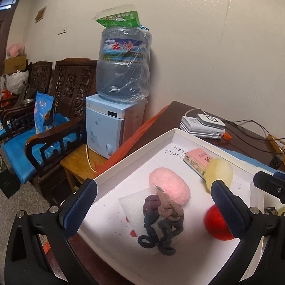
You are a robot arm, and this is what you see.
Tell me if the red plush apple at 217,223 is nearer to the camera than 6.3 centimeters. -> No.
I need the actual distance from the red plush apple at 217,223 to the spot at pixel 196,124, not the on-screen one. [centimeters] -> 30.2 centimeters.
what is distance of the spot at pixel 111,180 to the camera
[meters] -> 0.197 meters.
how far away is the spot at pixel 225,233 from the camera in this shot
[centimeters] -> 12.6 centimeters.
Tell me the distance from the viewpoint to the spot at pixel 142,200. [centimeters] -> 17.3 centimeters.
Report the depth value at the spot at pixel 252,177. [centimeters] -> 24.7 centimeters.
